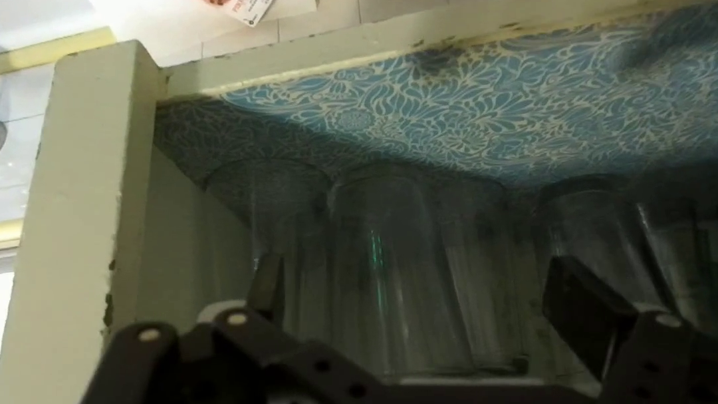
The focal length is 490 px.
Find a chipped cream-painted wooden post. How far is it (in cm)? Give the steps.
Pixel: (82, 227)
Edges: (21, 243), (139, 265)
Apparent size = sqrt((139 - 21)^2 + (265 - 243)^2) = 120 px
Actual size ≈ 4.9 cm
Distance from the camera = focal length * actual size / apparent size = 490 * 4.9 / 120 = 20.0 cm
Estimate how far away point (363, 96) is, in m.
0.253
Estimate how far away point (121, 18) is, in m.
0.647
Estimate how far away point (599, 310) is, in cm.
12.8
